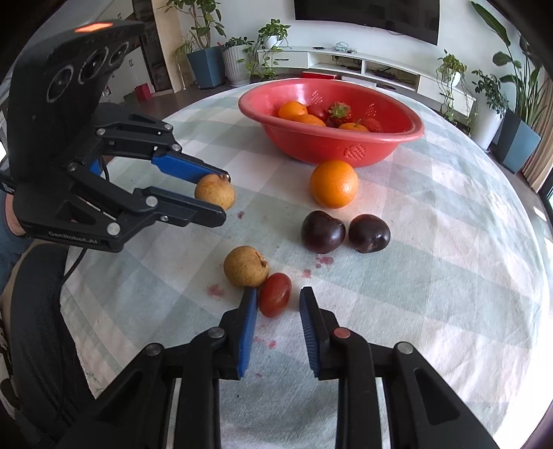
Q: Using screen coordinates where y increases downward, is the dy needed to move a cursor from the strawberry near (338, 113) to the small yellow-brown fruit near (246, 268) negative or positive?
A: Positive.
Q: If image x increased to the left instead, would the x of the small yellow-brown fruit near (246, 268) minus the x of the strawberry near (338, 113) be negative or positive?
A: Positive.
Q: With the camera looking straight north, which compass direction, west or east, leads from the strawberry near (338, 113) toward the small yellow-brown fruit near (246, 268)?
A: West.
